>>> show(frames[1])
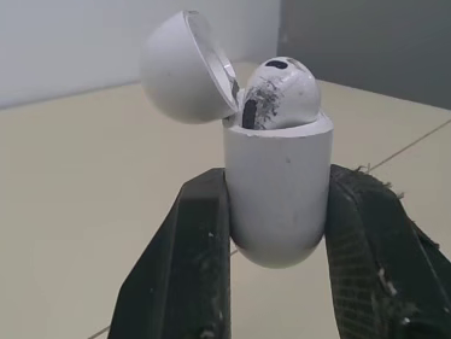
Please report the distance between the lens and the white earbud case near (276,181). Approximately 7.9 centimetres.
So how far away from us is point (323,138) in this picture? Looks like 7.9 centimetres.
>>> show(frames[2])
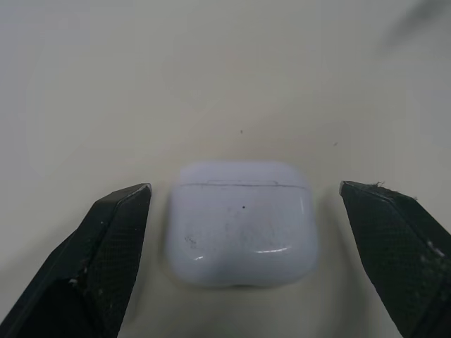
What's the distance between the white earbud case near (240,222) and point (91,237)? Estimated: 4.1 centimetres.
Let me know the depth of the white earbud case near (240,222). Estimated at 8.4 centimetres.
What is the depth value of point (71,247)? I'd estimate 6.1 centimetres.
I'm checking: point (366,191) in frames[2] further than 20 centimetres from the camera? No.
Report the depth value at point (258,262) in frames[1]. The depth is 8.9 centimetres.
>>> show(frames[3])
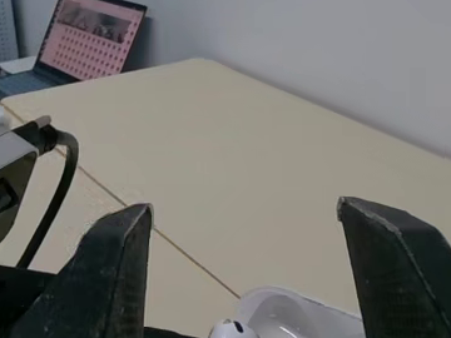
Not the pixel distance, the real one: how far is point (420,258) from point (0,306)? It comes to 12.2 centimetres.
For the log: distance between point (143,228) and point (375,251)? Approximately 4.6 centimetres.
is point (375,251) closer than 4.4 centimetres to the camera No.
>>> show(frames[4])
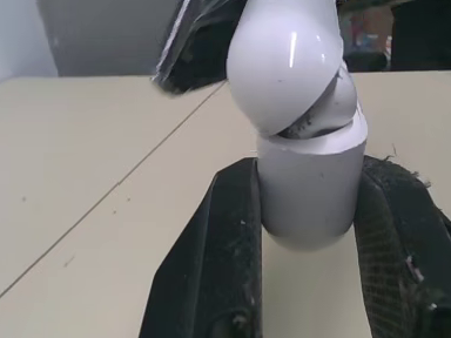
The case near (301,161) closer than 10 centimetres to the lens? Yes.
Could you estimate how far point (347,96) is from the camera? 7.3 centimetres from the camera.
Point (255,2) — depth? The depth is 7.8 centimetres.
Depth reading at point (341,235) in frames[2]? About 9.6 centimetres from the camera.
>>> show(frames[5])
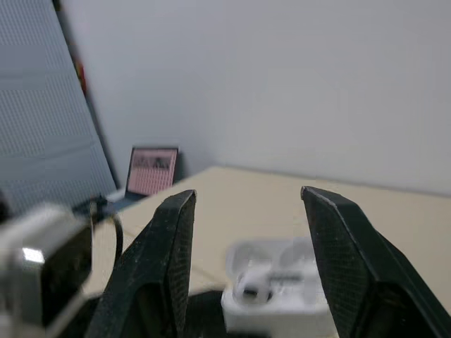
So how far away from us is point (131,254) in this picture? 6.5 centimetres, roughly.
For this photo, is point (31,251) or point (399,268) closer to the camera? point (399,268)
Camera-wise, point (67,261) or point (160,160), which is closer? Point (67,261) is closer.
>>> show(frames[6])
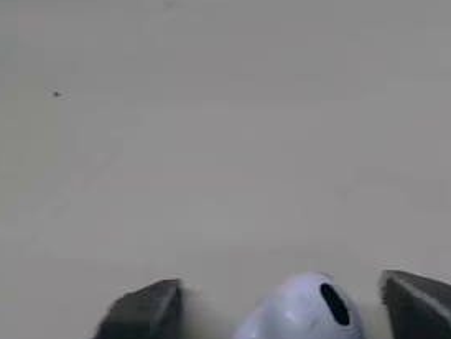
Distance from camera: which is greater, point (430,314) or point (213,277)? Point (213,277) is deeper.
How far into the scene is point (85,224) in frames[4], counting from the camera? About 34.7 centimetres.
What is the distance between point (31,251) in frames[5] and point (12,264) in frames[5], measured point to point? It's about 0.8 centimetres.
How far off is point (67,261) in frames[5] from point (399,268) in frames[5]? About 13.4 centimetres apart.
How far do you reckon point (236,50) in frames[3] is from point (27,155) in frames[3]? Roughly 74.2 centimetres.
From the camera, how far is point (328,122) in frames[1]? Somewhere near 8.2 centimetres.
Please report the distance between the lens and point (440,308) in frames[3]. 6.5 centimetres from the camera.
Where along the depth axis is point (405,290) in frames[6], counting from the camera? Roughly 8.2 centimetres from the viewpoint.
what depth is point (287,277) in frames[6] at Somewhere near 10.1 centimetres.
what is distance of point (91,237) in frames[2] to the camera I'd say 6.3 centimetres.
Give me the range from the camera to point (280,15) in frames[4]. 7.1 centimetres from the camera.
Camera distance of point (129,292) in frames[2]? It's roughly 7.5 centimetres from the lens.
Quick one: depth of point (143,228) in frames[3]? Roughly 10.1 centimetres from the viewpoint.
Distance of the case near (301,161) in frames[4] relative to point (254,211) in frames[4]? I get 1.2 centimetres.
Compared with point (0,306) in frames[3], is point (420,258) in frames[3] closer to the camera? Yes.
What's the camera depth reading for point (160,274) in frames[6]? Approximately 10.2 centimetres.
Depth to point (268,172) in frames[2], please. It's roughly 9.6 centimetres from the lens.
